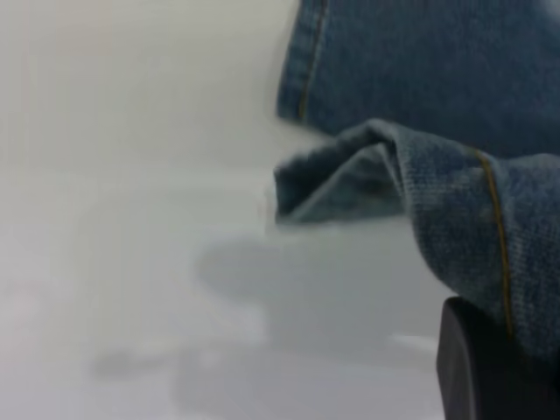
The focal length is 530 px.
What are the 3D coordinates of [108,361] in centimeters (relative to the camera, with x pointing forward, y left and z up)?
(24.8, 8.1, -6.7)

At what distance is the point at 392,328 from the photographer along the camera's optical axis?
0.263m

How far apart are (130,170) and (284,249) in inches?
3.42

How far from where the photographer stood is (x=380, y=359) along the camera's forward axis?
259 mm

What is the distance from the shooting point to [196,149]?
27.5 cm

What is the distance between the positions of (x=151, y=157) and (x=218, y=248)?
5.8 cm

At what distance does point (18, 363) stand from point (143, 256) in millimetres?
72

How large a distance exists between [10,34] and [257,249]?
0.171 m

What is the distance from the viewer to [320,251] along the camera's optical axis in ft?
0.882

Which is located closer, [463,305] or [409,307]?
[463,305]

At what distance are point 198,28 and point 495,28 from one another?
15.9 centimetres

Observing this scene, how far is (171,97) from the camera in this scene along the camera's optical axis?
11.01 inches

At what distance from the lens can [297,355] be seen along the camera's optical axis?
10.10 inches

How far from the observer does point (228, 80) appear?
285mm

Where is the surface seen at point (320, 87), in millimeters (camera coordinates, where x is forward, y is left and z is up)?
(280, -18, 67)

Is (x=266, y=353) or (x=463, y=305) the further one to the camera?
(x=266, y=353)

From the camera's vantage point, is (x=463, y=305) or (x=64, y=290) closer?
(x=463, y=305)

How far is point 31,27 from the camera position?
282 millimetres

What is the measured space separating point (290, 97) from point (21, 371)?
0.184 meters

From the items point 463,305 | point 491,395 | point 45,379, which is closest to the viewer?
point 491,395

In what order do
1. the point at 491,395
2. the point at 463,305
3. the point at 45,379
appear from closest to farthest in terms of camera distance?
the point at 491,395, the point at 463,305, the point at 45,379

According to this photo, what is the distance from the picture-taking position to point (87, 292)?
10.00 inches

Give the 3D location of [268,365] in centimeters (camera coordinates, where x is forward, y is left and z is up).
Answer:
(25.4, 0.8, -7.1)
